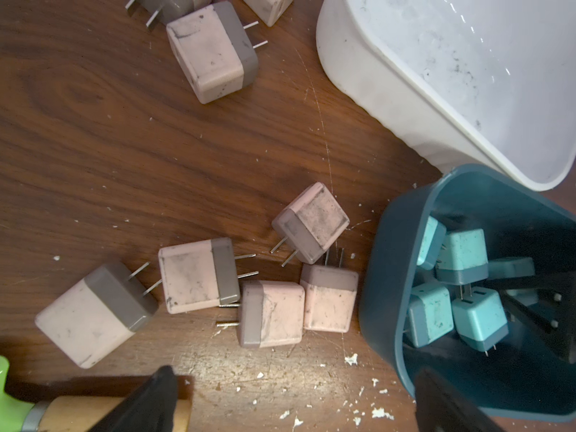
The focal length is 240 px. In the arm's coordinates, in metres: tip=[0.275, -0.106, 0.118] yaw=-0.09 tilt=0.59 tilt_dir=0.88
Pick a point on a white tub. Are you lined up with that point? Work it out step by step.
White tub: pixel (376, 86)
Where the gripper would land: (253, 309)
Error right in the picture ≈ 0.085 m
Error up in the picture ≈ 0.146 m
Picture right, in the arm's axes = (cos(yaw), sin(yaw)) = (cos(-0.09), sin(-0.09)) = (0.996, -0.090)
Picture up, in the arm's axes = (-sin(yaw), cos(yaw)) = (0.090, 0.996)
Move = error right · picture right + error up · picture up = 0.085 · (0.996, -0.090) + 0.146 · (0.090, 0.996) = (0.098, 0.138) m
Goal = tip + move = (0.275, -0.106) + (0.098, 0.138) = (0.373, 0.032) m
Distance to move = √(0.098² + 0.138²) = 0.169 m
Lined up (within 0.02 m)? 0.169 ≥ 0.02, so no
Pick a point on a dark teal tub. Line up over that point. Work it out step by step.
Dark teal tub: pixel (379, 262)
Where the gripper would land: (253, 309)
Error right in the picture ≈ 0.097 m
Error up in the picture ≈ 0.027 m
Picture right, in the arm's axes = (cos(yaw), sin(yaw)) = (cos(-0.09), sin(-0.09)) = (0.996, -0.090)
Picture up, in the arm's axes = (-sin(yaw), cos(yaw)) = (0.090, 0.996)
Move = error right · picture right + error up · picture up = 0.097 · (0.996, -0.090) + 0.027 · (0.090, 0.996) = (0.099, 0.018) m
Goal = tip + move = (0.275, -0.106) + (0.099, 0.018) = (0.374, -0.088) m
Distance to move = √(0.099² + 0.018²) = 0.101 m
Lined up before the move (within 0.02 m)? 0.101 ≥ 0.02, so no
